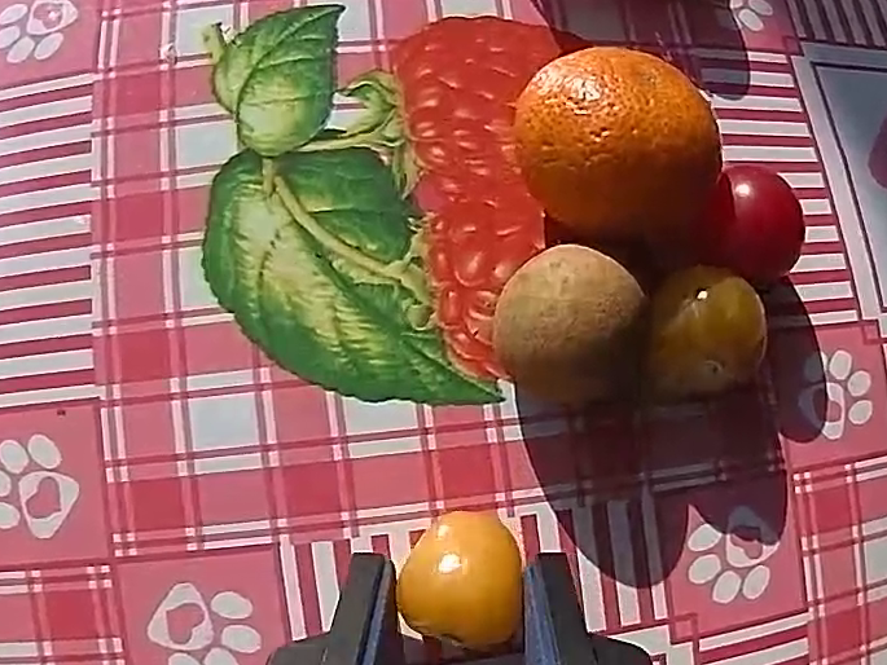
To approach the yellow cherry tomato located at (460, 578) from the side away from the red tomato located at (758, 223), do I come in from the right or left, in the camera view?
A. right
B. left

B

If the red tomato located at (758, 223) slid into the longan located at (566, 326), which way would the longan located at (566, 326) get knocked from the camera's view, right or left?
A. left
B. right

A

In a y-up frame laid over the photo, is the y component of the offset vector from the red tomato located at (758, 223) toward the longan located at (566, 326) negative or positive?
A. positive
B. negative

B

